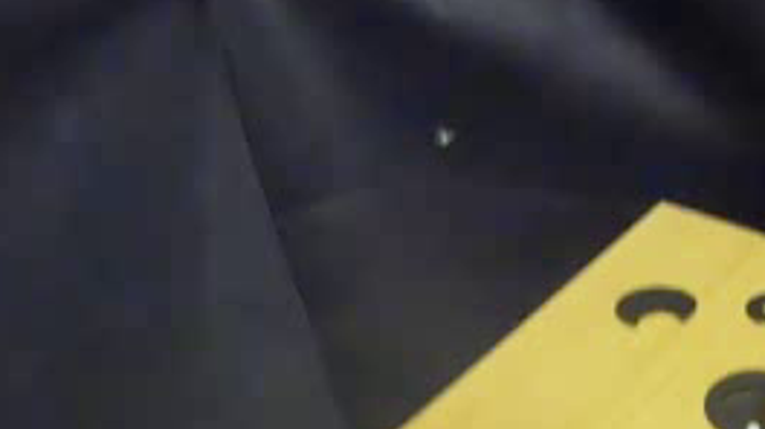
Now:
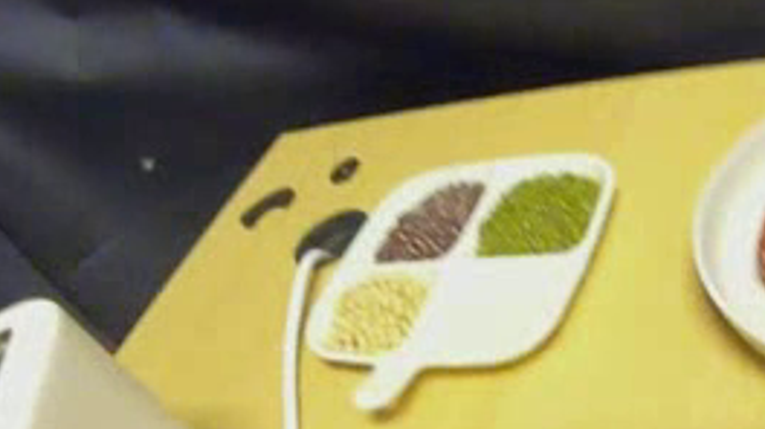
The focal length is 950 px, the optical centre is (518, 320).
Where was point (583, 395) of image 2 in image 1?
out of view
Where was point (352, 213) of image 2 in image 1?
out of view
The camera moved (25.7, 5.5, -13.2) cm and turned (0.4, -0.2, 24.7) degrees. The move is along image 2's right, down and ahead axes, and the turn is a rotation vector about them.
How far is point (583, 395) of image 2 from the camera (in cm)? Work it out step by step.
Same point in image 1: out of view, so can't triangulate
Estimated depth ≈ 41.4 cm
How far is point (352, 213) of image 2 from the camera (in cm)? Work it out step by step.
Same point in image 1: out of view, so can't triangulate
Estimated depth ≈ 60.9 cm
